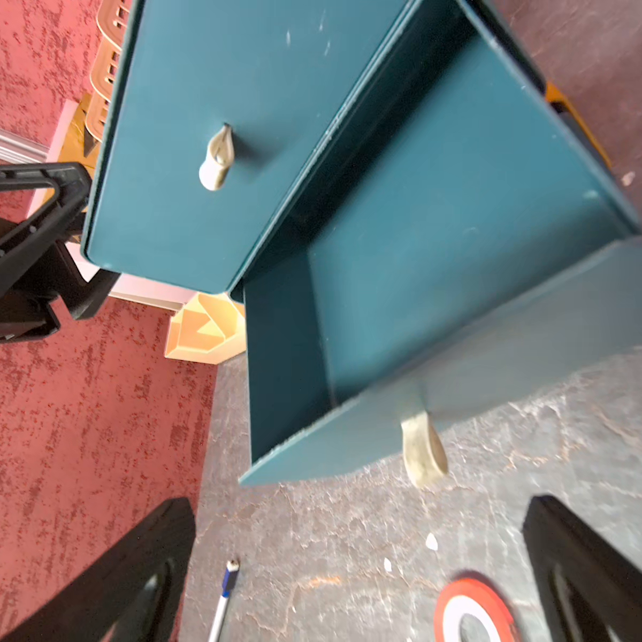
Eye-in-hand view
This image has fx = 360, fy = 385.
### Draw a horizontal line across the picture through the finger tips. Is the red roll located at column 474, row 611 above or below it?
Below

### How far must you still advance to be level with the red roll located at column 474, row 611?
53 mm

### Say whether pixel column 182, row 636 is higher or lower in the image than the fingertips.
Lower

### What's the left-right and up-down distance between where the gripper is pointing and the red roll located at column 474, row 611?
Right by 69 mm; down by 149 mm

